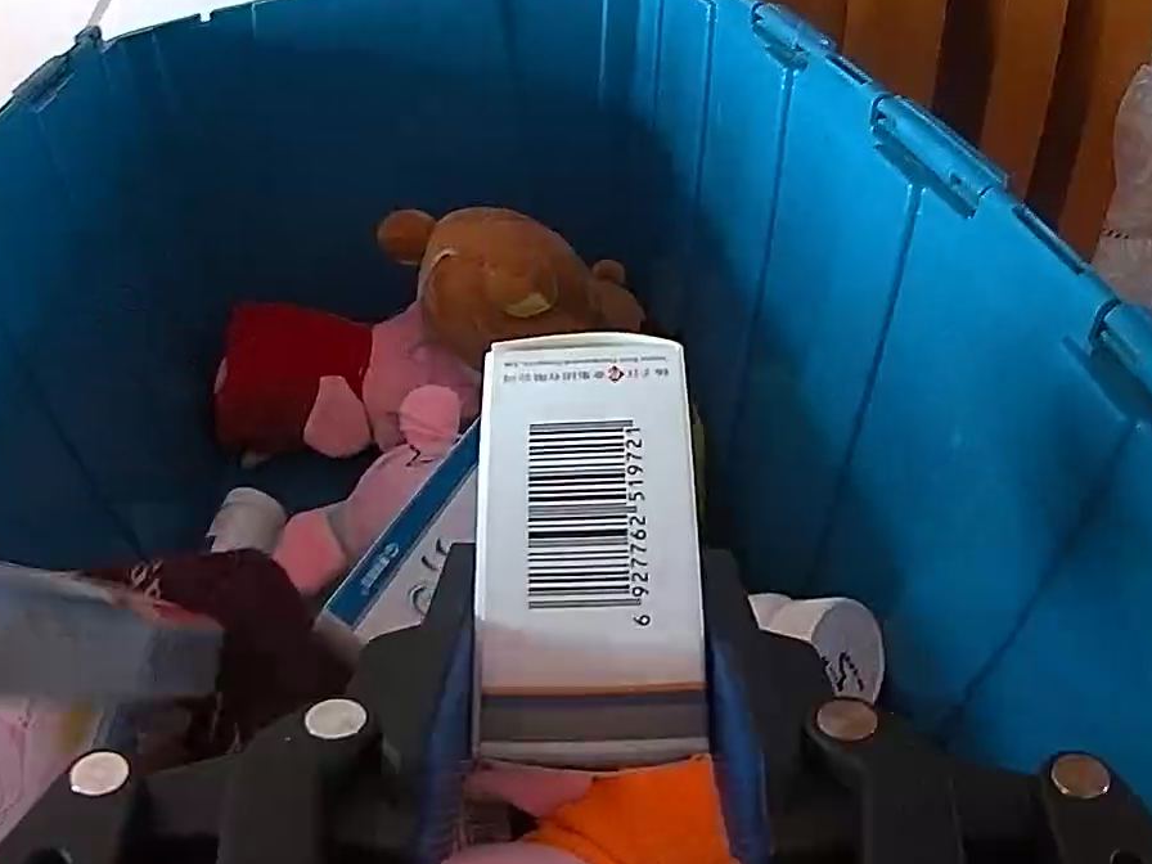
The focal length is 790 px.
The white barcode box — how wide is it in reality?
around 2.9 cm
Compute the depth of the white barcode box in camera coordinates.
around 10.4 cm
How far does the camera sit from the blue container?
around 21.5 cm
